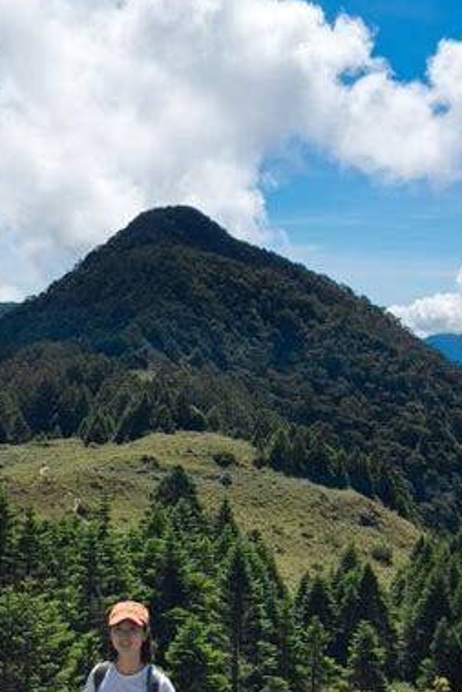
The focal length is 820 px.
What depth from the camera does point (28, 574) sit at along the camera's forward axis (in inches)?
1452

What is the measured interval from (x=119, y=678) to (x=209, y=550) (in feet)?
164

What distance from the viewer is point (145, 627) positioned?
6.76 metres

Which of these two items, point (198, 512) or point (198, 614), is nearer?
point (198, 614)

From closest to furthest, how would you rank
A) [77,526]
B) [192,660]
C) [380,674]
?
[192,660], [380,674], [77,526]

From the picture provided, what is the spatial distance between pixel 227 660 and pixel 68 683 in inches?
546

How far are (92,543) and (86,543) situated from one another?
0.37m

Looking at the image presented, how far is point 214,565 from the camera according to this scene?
53.0 m

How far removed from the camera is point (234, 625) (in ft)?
152

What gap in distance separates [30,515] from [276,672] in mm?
17938

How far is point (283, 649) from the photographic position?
46.3 metres

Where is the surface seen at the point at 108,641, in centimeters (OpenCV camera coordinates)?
(-105, 255, 688)

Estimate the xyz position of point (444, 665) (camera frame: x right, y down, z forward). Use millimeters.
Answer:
(16363, 24862, 64467)

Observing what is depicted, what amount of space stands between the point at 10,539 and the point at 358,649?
2057 cm

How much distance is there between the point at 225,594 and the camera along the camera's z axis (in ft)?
152

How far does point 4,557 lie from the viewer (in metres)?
36.1

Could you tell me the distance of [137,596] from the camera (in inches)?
1555

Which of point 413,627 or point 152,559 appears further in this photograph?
point 413,627

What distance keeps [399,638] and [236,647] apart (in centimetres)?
2900

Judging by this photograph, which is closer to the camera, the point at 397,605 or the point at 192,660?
the point at 192,660

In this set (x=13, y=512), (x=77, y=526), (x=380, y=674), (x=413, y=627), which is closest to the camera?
(x=13, y=512)

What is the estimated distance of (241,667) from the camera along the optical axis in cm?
4571

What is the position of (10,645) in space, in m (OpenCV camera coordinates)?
(-7.95, 10.83, 28.60)
